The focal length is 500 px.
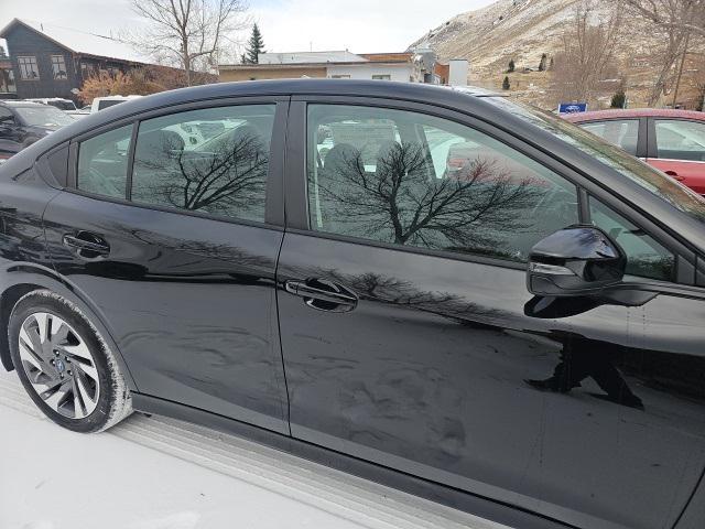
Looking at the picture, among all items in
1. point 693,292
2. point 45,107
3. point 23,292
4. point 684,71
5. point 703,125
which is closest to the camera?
point 693,292

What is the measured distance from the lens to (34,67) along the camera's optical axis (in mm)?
40812

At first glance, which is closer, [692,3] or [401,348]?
[401,348]

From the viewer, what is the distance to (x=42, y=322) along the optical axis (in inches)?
89.6

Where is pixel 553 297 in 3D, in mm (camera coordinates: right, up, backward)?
(543, -88, -1337)

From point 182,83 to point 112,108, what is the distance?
33230mm

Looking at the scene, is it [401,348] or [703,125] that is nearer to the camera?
[401,348]

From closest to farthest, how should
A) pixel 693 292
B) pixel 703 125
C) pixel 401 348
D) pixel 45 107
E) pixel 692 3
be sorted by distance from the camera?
pixel 693 292 < pixel 401 348 < pixel 703 125 < pixel 45 107 < pixel 692 3

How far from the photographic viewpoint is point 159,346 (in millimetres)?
2012

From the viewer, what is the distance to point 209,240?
1815 millimetres

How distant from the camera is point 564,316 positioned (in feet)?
4.37

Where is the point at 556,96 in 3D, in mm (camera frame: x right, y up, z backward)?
(12292, 10105, -29781)

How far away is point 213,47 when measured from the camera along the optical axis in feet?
93.7

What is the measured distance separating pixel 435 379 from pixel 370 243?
476mm

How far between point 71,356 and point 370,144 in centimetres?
168

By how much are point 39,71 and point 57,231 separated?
48.3 meters

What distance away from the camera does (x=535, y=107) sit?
2039 mm

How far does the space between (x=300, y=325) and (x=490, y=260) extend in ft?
2.16

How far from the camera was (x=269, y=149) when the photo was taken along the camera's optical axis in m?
1.78

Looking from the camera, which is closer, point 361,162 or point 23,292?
point 361,162

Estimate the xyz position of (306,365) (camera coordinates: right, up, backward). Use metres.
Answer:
(-0.16, -0.35, -1.71)

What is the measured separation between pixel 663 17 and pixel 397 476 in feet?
73.8

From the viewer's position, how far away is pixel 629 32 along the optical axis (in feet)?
75.1
